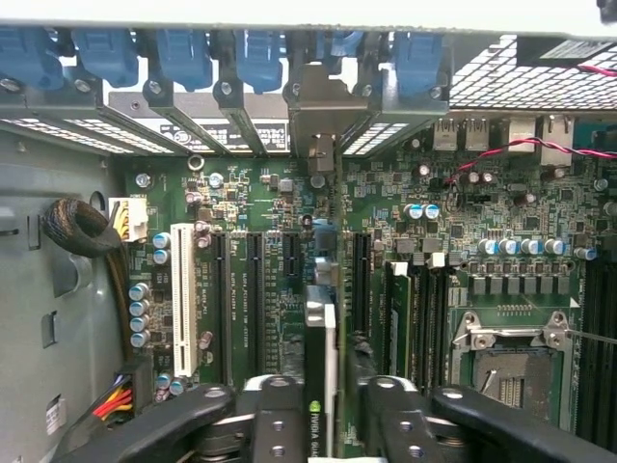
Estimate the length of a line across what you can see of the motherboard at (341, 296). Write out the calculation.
Real size ≈ 26.8 cm
Endpoints: (133, 317), (583, 273)
Apparent size = sqrt((583 - 133)^2 + (317 - 273)^2) = 452 px
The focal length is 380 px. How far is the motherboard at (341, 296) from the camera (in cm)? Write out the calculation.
Depth = focal length * real size / apparent size = 380 * 26.8 / 452 = 22.5 cm
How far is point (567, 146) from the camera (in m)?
0.193
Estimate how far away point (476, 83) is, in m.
0.147
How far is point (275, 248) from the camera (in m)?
0.221
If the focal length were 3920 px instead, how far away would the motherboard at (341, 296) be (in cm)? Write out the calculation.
Depth = focal length * real size / apparent size = 3920 * 26.8 / 452 = 232.4 cm
